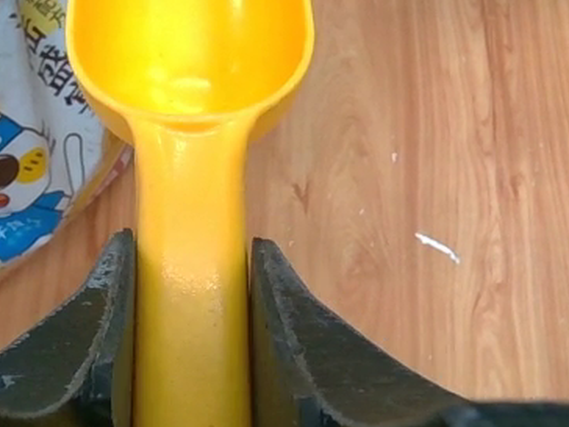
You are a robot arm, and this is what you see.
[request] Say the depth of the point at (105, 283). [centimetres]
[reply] 11 centimetres.
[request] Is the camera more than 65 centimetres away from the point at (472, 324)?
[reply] No.
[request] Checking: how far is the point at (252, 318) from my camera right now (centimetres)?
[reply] 13 centimetres.
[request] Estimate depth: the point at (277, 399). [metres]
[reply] 0.09 metres.
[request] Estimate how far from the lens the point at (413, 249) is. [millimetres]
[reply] 472 millimetres.
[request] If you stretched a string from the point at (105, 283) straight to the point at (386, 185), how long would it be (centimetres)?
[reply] 39 centimetres.
